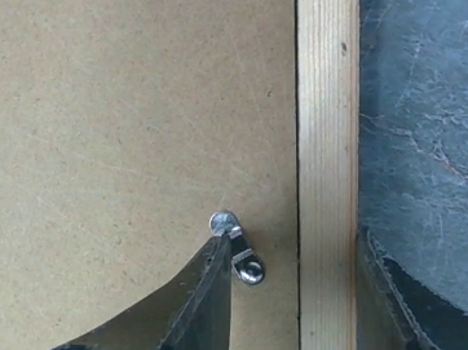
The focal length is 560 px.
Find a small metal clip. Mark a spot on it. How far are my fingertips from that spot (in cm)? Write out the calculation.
Where the fingertips would meet: at (295, 245), depth ≈ 15.0 cm
Small metal clip: at (248, 265), depth ≈ 16.2 cm
Forward = object depth − fingertip depth = 16.2 − 15.0 = 1.2 cm
Right of the fingertips ≈ -1.4 cm
Down from the fingertips ≈ 0.7 cm
Straight-line distance = √(forward² + right² + down²) = √(1.2² + (-1.4)² + 0.7²) = 2.0 cm
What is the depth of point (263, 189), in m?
0.160
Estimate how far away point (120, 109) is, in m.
0.155
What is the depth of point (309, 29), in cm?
14.6
